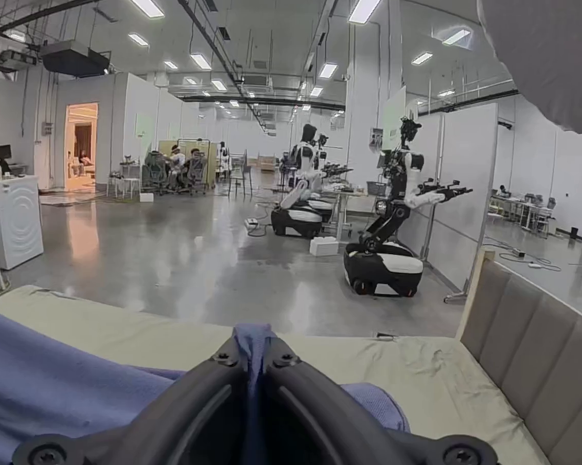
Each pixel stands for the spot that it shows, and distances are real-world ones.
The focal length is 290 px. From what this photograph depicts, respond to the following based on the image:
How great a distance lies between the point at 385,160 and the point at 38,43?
829.1 centimetres

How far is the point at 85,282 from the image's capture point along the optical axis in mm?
2044

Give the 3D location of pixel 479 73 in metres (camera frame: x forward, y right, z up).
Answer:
(7.157, 6.143, 4.863)

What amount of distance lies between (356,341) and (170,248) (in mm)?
2706

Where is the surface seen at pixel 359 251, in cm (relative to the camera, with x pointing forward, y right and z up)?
(258.2, 62.0, -17.3)

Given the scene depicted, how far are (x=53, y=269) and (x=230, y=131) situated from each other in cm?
626.3

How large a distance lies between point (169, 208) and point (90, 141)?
12.338ft

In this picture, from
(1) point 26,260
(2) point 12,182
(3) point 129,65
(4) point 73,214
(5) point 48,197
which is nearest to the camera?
(2) point 12,182

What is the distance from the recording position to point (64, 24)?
4.61 m

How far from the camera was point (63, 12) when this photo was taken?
441.4cm

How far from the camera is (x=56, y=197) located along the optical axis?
5.08m

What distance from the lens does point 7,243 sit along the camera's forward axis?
1.76 metres

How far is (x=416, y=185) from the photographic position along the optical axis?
2247 millimetres

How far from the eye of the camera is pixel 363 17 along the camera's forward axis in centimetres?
364.2

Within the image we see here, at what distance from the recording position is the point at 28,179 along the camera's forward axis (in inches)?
78.33

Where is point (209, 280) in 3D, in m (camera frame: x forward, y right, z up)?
(2.501, -0.719, -0.435)

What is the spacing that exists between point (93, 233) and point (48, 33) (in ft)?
20.20

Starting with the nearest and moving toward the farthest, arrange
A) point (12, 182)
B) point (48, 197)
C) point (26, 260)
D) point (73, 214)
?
point (12, 182) < point (26, 260) < point (73, 214) < point (48, 197)

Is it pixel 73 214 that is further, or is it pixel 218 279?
pixel 73 214

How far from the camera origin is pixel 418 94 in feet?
27.90

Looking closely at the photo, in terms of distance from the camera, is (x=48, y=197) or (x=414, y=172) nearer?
(x=414, y=172)

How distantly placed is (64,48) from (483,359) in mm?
7632

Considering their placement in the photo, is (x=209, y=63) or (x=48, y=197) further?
(x=209, y=63)
